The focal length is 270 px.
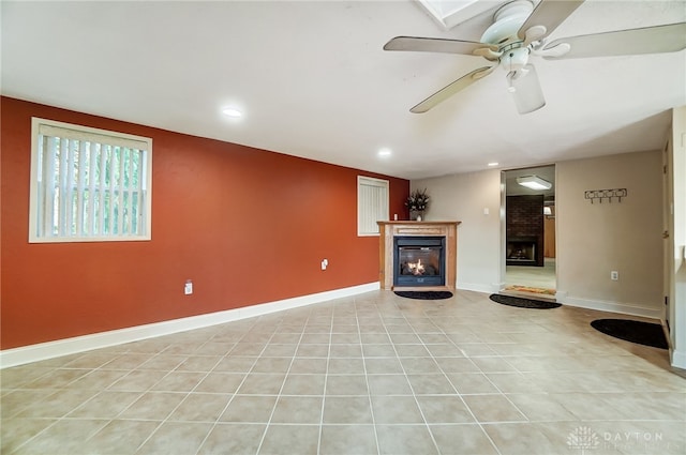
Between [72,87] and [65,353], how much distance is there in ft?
7.42

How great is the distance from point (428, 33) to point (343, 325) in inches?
112

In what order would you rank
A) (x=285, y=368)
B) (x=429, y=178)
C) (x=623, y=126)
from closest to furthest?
(x=285, y=368) → (x=623, y=126) → (x=429, y=178)

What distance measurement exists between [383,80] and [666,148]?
11.5 feet

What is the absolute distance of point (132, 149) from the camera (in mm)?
2771

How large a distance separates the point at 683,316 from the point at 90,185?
5.32 metres

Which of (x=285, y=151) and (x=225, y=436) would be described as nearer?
(x=225, y=436)

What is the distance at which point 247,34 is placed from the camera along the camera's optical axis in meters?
1.49

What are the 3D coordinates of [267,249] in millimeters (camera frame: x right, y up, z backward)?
(-1041, -310, -3725)

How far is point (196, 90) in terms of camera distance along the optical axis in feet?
6.89

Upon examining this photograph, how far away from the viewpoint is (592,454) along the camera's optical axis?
1355 millimetres

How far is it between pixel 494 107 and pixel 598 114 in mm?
1051

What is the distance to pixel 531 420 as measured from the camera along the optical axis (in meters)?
1.60

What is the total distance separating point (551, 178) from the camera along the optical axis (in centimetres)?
608

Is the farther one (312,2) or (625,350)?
(625,350)

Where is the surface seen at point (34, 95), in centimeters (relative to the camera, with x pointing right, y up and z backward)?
(-252, 108, -221)

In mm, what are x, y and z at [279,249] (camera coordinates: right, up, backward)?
(-906, -320, -3844)

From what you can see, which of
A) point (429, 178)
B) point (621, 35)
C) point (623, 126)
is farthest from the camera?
point (429, 178)

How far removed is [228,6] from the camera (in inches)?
51.3

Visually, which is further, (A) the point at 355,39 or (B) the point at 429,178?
(B) the point at 429,178

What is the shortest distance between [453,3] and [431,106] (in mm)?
545

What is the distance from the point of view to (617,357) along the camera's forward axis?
2.40 meters

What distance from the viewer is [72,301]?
2.45 meters
